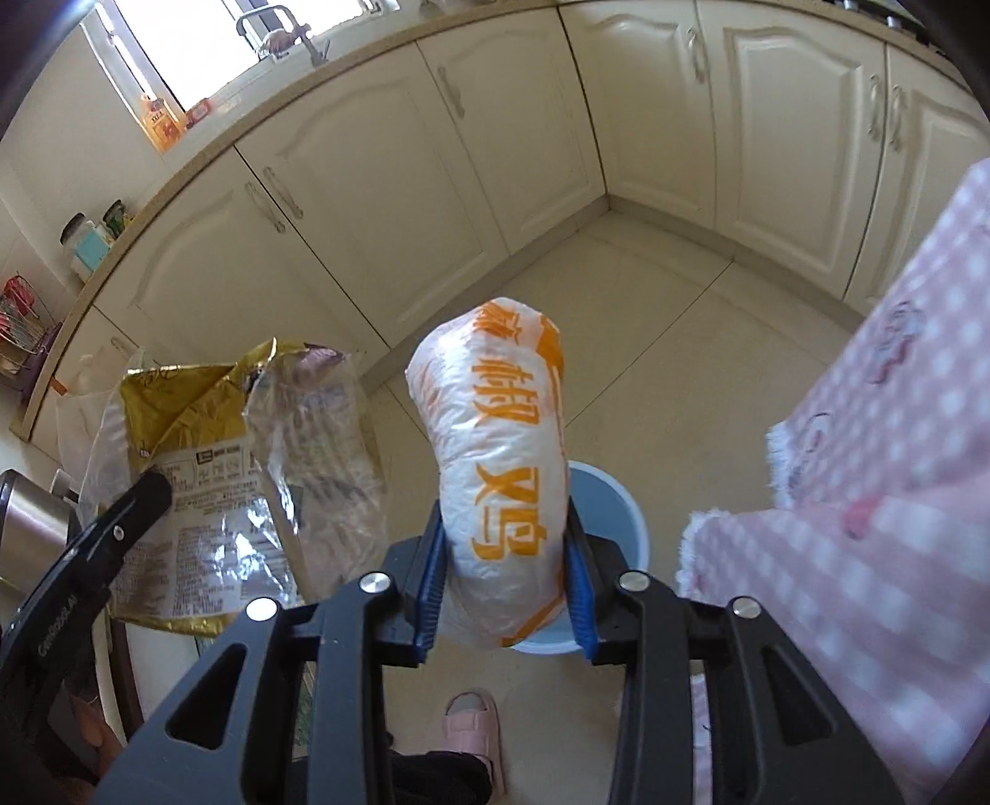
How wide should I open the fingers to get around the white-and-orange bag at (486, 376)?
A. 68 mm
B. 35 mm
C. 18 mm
B
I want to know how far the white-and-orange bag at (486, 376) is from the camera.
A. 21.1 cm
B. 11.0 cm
B
